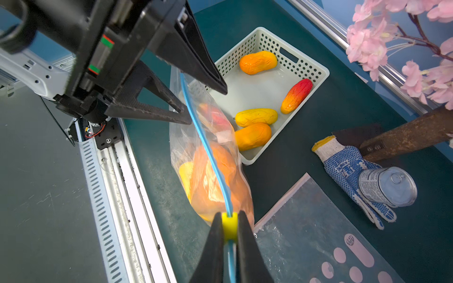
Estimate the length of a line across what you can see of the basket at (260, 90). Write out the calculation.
True size: about 27.0 cm
Opposite edges: (219, 59), (290, 120)
Size in the image = sqrt((290 - 219)^2 + (120 - 59)^2) = 94 px
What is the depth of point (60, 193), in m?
0.421
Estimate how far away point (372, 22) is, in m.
0.223
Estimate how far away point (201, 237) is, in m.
0.375
